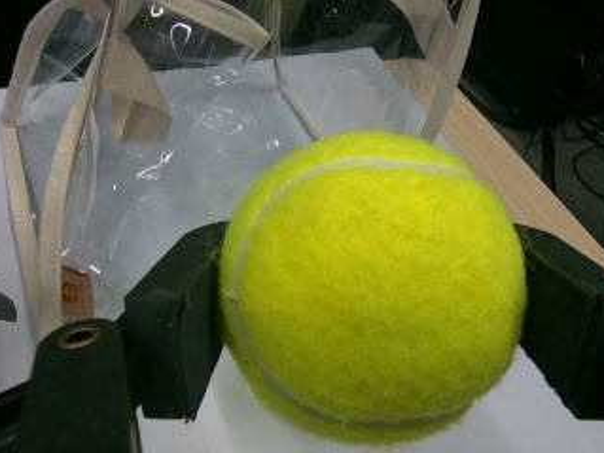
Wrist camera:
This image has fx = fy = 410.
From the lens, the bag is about 36 centimeters away.
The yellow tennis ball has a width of 6 centimeters.
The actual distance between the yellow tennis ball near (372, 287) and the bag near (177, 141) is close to 33 centimeters.
